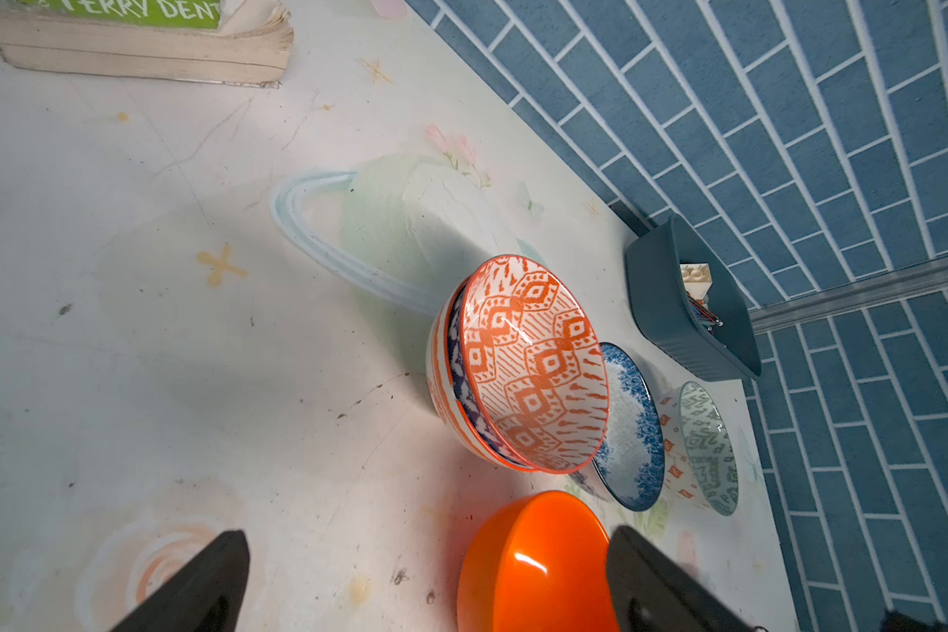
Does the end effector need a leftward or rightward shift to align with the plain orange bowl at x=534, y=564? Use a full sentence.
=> From the hand's current position, the plain orange bowl at x=534, y=564 is to the right.
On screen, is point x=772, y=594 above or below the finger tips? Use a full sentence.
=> In the picture, point x=772, y=594 is below the finger tips.
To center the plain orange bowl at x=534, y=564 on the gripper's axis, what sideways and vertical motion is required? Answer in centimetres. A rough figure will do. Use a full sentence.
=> The in-plane displacement from the gripper axis to the plain orange bowl at x=534, y=564 amounts to 7 centimetres right and 15 centimetres down.
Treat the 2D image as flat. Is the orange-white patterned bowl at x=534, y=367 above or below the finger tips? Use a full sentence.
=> In the 2D image, the orange-white patterned bowl at x=534, y=367 is above the finger tips.
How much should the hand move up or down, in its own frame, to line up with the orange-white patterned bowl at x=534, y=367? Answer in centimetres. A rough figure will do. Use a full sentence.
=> The gripper's vertical error to the orange-white patterned bowl at x=534, y=367, expressed in its own frame, is 6 centimetres down.
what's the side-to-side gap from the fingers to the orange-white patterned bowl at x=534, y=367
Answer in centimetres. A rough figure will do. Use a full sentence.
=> With respect to the gripper tips, the lateral displacement of the orange-white patterned bowl at x=534, y=367 is 8 centimetres right.
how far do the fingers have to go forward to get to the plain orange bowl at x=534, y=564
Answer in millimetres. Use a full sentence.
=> The gripper's remaining advance to be level with the plain orange bowl at x=534, y=564 is 87 millimetres.
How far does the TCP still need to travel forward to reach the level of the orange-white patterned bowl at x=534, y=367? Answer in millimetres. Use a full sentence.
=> Measured along the approach axis, the fingertips are short of the orange-white patterned bowl at x=534, y=367 by 156 millimetres.
